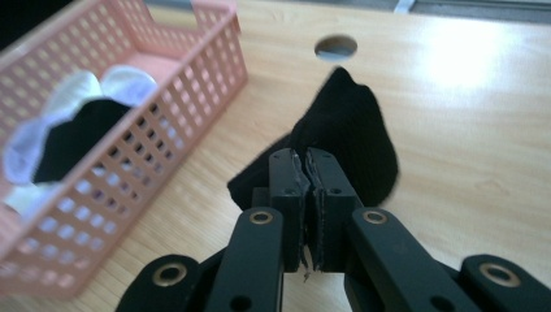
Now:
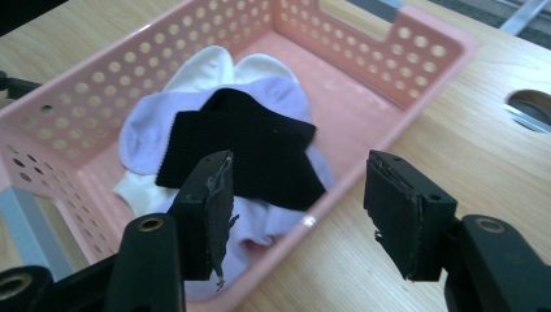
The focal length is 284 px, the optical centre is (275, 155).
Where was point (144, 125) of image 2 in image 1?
[27, 147]
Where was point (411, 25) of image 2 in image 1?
[202, 9]
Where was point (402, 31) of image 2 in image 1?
[201, 16]
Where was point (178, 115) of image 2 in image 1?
[52, 129]
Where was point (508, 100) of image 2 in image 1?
[318, 46]
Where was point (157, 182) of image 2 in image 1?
[35, 181]
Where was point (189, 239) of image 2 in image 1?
on the gripper
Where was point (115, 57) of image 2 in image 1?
out of view
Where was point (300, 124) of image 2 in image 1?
hidden
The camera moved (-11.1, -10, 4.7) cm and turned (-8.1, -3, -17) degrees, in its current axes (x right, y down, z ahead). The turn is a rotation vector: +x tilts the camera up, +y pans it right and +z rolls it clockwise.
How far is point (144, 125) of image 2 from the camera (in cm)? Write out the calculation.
Match in image 1: (27, 147)
Lens distortion: small
With the camera's turn undone = (27, 147) rotated by (8.1, 3, 17) degrees = (63, 38)
Disparity in y = 38 - 125 = -87 px
Pixels from centre = 38 - 155 = -117 px
Depth = (focal length * move down - pixels from centre * move ahead) / disparity = (284 * (-10) - (-117) * 4.7) / (-87) = (-2840 - (-549.9)) / (-87) = -2290.1 / (-87) = 26.3 cm
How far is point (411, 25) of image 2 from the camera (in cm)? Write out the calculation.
Match in image 1: (202, 9)
Lens distortion: small
With the camera's turn undone = (202, 9) rotated by (8.1, 3, 17) degrees = (267, -59)
Disparity in x = 267 - 411 = -144 px
Pixels from centre = 267 - 275 = -8 px
Depth = (focal length * move right - pixels from centre * move ahead) / disparity = (284 * (-11.1) - (-8) * 4.7) / (-144) = (-3152.4 - (-37.6)) / (-144) = -3114.8 / (-144) = 21.6 cm
